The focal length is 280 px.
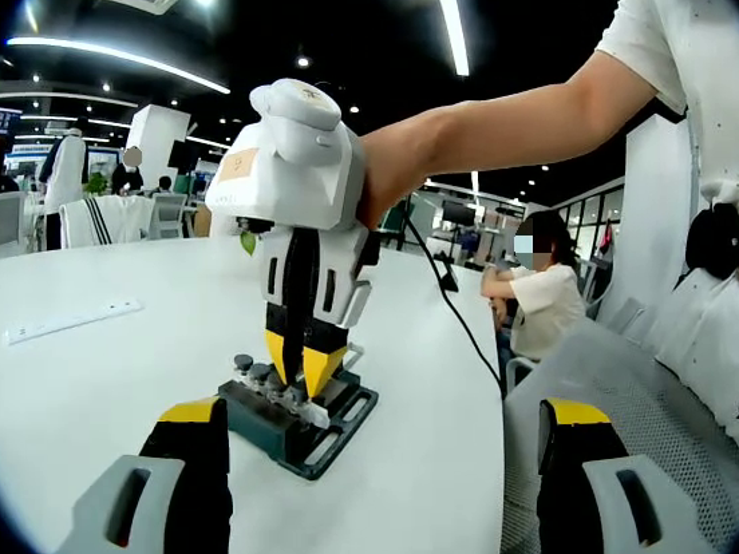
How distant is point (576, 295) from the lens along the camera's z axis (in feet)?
2.83

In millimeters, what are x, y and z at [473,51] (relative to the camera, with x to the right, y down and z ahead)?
(1030, -2321, 2063)

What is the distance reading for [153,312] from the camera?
14.92 inches

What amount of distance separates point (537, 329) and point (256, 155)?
1076 mm

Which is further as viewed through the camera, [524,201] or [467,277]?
[524,201]

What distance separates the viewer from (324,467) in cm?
19.6

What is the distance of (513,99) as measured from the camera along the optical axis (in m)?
0.16

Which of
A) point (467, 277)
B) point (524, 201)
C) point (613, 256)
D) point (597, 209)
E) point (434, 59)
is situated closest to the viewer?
point (467, 277)

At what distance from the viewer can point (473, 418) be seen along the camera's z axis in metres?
0.30

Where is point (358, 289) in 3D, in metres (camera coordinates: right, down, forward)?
(-0.007, 0.008, 0.178)

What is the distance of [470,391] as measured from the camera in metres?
0.36

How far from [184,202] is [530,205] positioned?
645.8 centimetres

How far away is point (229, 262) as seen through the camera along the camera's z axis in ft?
2.63

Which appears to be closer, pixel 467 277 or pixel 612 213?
pixel 467 277

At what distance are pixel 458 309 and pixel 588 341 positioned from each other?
513 mm

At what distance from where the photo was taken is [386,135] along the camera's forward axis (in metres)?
0.17

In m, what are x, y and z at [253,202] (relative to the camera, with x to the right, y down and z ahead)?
(-0.052, -0.034, 0.118)

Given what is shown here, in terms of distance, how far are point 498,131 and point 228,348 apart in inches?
15.68

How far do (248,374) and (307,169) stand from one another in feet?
0.61

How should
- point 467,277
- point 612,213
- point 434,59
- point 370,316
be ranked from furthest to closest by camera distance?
point 612,213
point 434,59
point 467,277
point 370,316

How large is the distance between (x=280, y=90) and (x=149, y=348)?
0.36m

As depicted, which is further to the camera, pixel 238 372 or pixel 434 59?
pixel 434 59

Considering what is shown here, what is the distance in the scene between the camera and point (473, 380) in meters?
0.39
